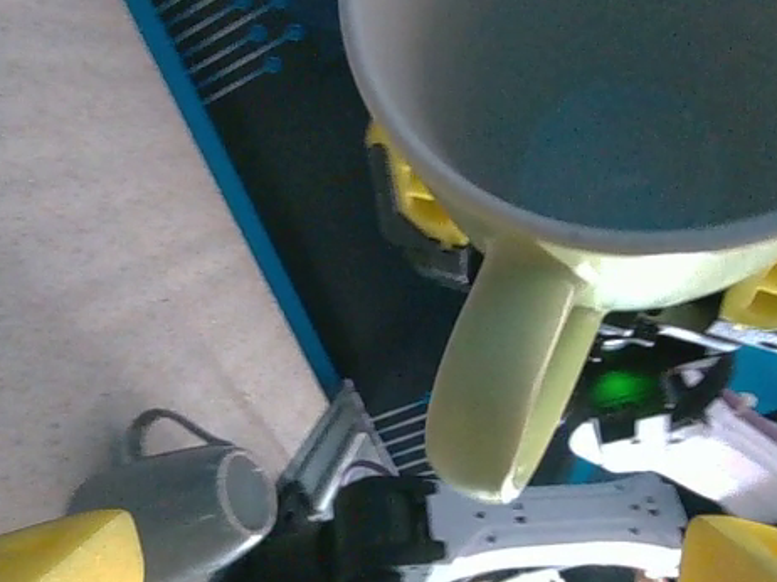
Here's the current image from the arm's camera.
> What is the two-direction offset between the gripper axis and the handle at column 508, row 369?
Right by 0.5 inches; up by 1.0 inches.
